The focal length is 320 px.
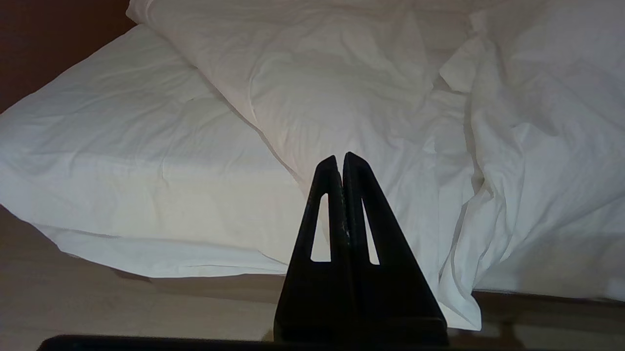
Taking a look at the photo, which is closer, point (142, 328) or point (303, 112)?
point (303, 112)

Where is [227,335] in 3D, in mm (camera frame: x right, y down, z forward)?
(-221, 406, 828)

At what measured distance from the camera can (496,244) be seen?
36.5 centimetres

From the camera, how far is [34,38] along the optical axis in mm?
1372

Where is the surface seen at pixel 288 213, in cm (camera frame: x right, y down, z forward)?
(-3.8, 5.4, 50.7)

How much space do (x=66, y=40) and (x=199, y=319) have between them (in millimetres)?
1434

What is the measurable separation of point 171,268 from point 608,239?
2.382ft

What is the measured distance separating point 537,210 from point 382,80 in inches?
11.62

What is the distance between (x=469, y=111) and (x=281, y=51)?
1.009 ft

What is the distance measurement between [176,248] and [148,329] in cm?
38.2

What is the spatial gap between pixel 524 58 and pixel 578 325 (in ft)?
2.205

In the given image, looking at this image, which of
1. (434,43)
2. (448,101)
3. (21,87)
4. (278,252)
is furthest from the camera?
(21,87)

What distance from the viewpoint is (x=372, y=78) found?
52.1cm

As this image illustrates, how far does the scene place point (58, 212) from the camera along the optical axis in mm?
611

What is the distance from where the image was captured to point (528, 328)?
0.773 meters

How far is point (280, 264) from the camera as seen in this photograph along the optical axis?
59.9cm

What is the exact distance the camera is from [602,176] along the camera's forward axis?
37.2 cm

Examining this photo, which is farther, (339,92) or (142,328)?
(142,328)

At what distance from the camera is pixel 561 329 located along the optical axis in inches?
29.82

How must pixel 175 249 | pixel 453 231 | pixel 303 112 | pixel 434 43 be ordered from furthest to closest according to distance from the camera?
pixel 434 43 → pixel 175 249 → pixel 303 112 → pixel 453 231

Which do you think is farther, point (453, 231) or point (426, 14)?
point (426, 14)

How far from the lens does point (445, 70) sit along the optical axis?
1.713 ft

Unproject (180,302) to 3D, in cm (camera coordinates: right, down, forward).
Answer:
(-36.7, 34.5, 88.6)
